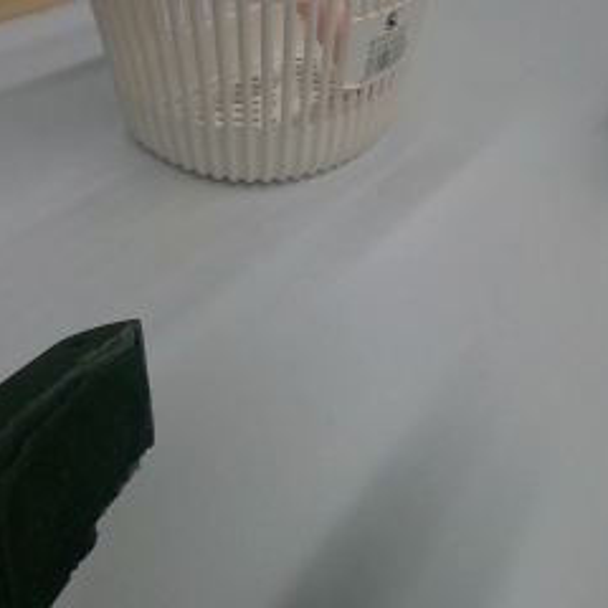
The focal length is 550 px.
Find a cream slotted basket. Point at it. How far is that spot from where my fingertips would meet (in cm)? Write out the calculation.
Where the fingertips would meet: at (414, 340), depth ~ 11.4 cm
Cream slotted basket: at (262, 87), depth ~ 21.2 cm
Ahead = object depth - fingertip depth = 21.2 - 11.4 = 9.8 cm
Right of the fingertips ~ -5.0 cm
Down from the fingertips ~ -9.1 cm
Distance = sqrt(ahead**2 + right**2 + down**2) = sqrt(9.8**2 + (-5.0)**2 + (-9.1)**2) = 14.3 cm
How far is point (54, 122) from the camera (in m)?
0.265
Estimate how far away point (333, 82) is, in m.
0.224
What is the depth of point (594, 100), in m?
0.352
